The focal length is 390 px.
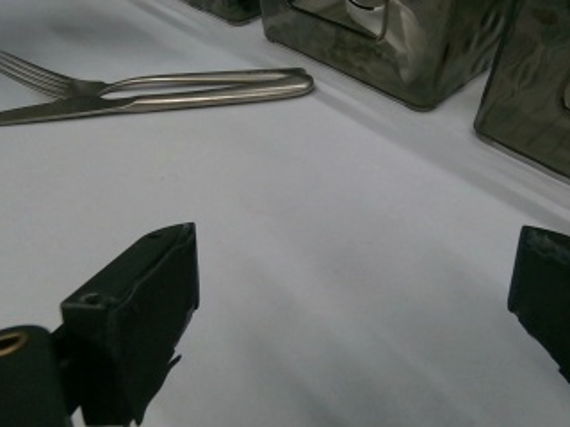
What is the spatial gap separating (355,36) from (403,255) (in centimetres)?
13.6

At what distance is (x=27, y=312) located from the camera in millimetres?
157

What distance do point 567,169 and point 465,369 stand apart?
10.8 cm

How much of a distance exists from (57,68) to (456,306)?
1.001 feet

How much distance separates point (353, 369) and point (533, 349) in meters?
0.061

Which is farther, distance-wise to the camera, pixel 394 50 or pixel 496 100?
pixel 394 50

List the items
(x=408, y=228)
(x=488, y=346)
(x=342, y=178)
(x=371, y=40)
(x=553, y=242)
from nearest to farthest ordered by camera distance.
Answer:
1. (x=553, y=242)
2. (x=488, y=346)
3. (x=408, y=228)
4. (x=342, y=178)
5. (x=371, y=40)

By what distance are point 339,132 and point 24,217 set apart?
161 millimetres

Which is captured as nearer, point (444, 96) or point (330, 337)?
point (330, 337)

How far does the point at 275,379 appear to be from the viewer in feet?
0.422

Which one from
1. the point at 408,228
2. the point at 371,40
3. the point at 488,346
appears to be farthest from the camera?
the point at 371,40

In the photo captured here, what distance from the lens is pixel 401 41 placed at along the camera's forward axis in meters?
0.195

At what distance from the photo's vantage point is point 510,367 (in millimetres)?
121

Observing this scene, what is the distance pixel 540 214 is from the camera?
0.158 metres

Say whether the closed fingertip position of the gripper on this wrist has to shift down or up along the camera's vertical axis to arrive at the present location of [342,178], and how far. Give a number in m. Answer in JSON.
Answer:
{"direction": "up", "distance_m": 0.025}

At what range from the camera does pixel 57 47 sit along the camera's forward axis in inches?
12.30

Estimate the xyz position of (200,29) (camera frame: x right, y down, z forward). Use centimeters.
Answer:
(-6.6, -14.6, 31.2)

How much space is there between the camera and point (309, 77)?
237mm

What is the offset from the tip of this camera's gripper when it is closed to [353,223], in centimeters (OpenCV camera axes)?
(1.3, -0.4, 5.6)

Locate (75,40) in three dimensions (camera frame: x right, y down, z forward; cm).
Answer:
(-16.5, -13.8, 31.8)

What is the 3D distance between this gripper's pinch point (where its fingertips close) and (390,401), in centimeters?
5.4

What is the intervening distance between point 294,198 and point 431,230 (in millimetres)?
63

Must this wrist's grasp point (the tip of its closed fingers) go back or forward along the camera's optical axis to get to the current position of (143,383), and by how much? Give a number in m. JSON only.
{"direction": "back", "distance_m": 0.042}

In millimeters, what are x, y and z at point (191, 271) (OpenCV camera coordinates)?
(-21, 13, 89)

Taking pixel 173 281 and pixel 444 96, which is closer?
pixel 173 281

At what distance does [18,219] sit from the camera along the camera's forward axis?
0.629 ft

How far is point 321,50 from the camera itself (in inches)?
9.76
